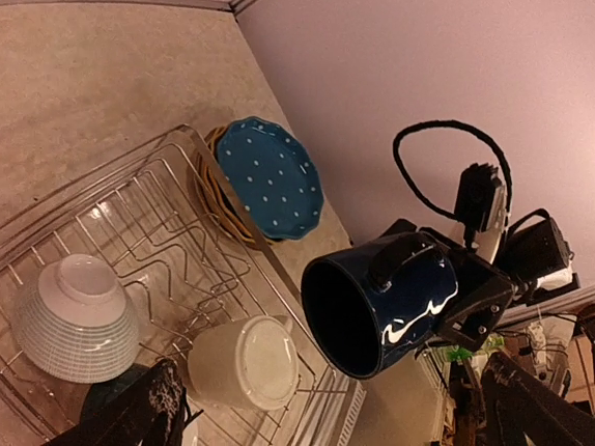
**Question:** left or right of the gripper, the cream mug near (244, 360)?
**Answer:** Left.

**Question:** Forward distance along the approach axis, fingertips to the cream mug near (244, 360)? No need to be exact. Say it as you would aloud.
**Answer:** Fifteen centimetres.

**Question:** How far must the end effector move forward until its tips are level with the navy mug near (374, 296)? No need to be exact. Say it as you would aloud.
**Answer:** Ten centimetres.

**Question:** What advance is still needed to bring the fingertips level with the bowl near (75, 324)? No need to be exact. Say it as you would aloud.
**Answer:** Eight centimetres.

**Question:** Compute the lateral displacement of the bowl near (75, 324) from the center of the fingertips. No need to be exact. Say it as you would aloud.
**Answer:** Seventeen centimetres left.

